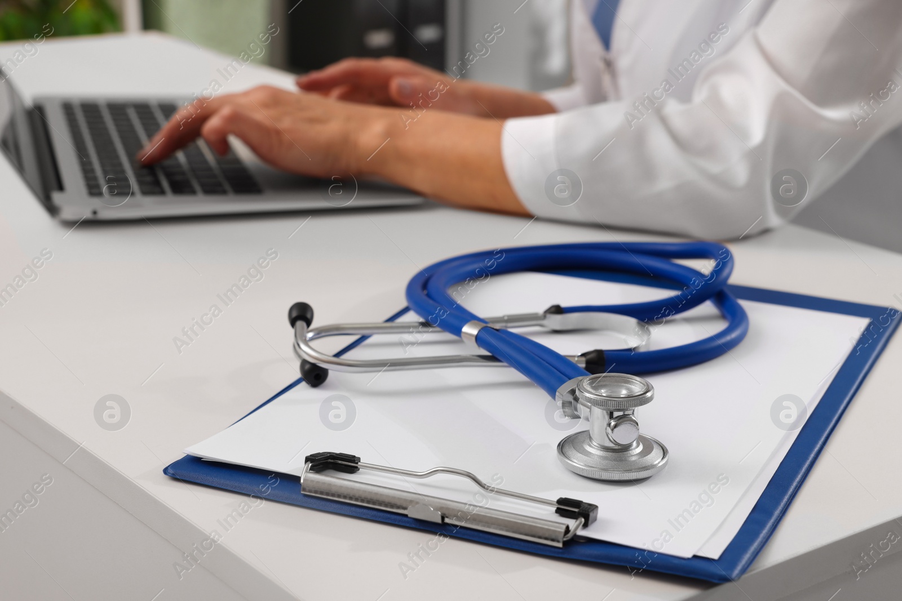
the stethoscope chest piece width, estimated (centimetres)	4
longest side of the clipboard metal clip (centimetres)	11
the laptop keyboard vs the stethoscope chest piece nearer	stethoscope chest piece
